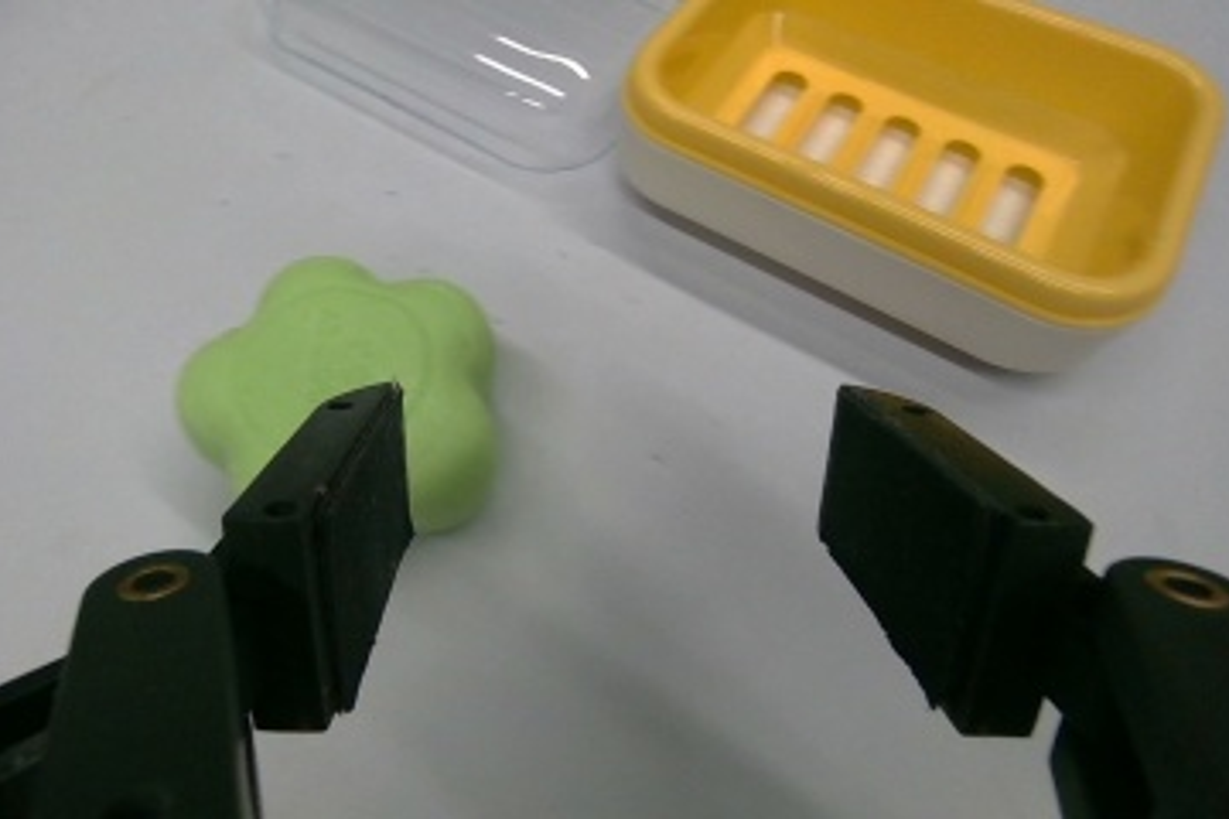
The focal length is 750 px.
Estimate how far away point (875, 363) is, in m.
0.184
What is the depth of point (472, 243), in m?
0.201
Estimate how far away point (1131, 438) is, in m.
0.175
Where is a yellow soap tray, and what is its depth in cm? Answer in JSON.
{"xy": [947, 148], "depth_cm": 20.8}
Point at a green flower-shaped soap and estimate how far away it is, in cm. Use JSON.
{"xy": [343, 332], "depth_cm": 14.6}
